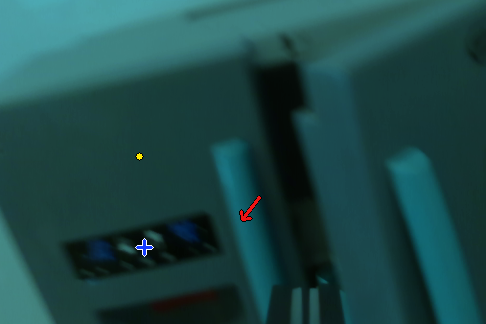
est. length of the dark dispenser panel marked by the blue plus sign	8 cm.
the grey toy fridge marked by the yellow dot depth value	30 cm.
